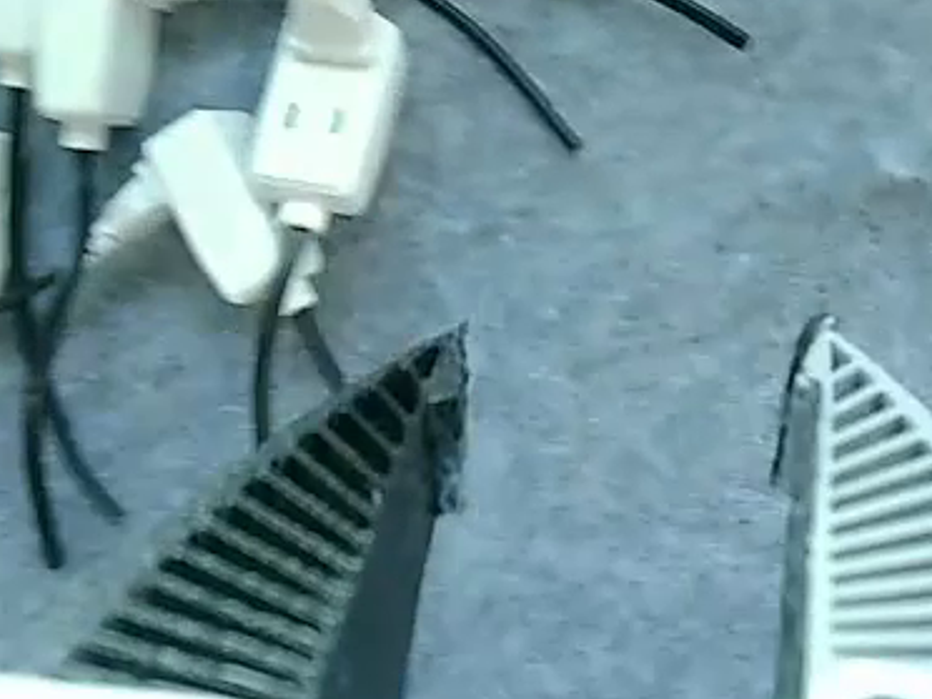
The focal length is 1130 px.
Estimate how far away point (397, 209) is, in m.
0.303
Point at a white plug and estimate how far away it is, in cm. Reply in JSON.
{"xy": [331, 98], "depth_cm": 27.6}
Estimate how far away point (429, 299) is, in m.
0.300
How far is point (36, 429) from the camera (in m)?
0.320
